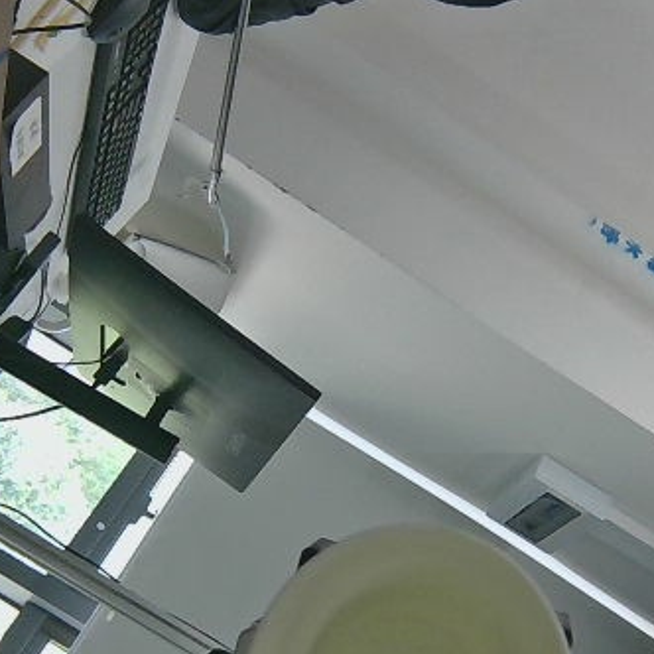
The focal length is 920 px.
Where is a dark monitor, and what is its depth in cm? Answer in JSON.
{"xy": [192, 373], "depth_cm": 107.5}
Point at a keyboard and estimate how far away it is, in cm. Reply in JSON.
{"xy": [123, 64], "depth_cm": 115.6}
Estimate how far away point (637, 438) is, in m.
2.410
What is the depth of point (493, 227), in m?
2.466
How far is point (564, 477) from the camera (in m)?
2.600
